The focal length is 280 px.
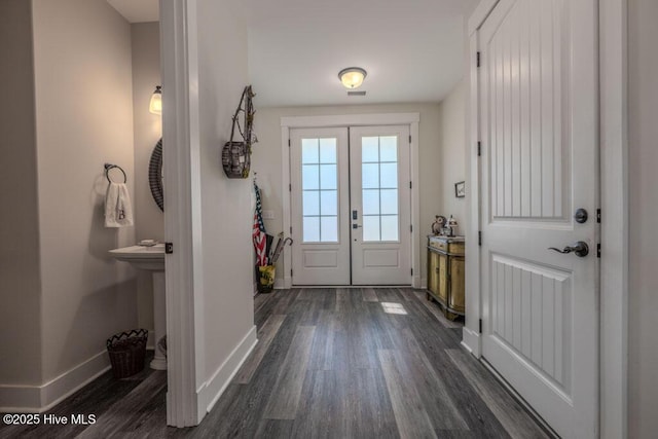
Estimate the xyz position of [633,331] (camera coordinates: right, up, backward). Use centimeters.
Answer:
(109, -40, -101)

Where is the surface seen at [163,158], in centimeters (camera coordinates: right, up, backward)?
(-80, 30, -138)

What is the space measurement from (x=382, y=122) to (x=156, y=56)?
2711 millimetres

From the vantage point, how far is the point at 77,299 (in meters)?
1.75

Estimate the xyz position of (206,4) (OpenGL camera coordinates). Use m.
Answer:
(-0.71, 1.24, -1.63)

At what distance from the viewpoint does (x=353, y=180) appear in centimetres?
399

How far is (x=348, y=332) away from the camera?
2480 mm

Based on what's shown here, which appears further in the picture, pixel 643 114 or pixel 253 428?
pixel 253 428

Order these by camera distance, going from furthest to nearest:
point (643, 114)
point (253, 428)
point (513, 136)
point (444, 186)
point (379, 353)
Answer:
point (444, 186)
point (379, 353)
point (513, 136)
point (253, 428)
point (643, 114)

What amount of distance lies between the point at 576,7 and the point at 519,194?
0.84 meters

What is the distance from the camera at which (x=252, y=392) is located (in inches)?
65.0

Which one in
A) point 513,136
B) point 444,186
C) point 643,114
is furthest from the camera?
point 444,186

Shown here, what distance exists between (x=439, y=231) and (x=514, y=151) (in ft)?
6.58

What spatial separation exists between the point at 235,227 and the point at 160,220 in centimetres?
66

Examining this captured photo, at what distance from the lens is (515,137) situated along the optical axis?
1.61 metres

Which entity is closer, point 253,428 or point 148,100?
point 253,428

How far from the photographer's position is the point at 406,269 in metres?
4.01

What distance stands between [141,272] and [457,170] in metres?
3.39

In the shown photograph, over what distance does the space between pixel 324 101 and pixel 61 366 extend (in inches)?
141

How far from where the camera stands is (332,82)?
3.28 meters

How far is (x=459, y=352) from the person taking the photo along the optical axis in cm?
211

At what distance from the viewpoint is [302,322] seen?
2.74 m

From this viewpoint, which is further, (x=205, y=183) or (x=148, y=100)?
(x=148, y=100)
